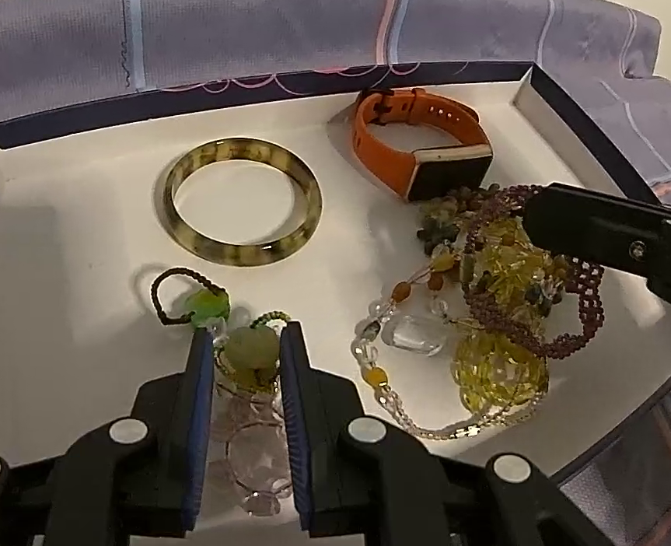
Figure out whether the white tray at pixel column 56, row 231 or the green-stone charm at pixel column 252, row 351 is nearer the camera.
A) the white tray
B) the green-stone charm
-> B
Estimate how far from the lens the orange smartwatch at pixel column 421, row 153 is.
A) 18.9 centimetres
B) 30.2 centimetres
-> A
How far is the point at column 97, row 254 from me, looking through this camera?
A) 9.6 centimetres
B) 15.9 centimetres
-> B
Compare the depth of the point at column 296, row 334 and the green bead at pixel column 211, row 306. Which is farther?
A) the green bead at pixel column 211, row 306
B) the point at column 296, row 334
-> A
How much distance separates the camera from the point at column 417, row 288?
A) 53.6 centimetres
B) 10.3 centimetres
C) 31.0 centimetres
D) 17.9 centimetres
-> D
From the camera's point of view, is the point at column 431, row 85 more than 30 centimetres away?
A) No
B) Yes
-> A
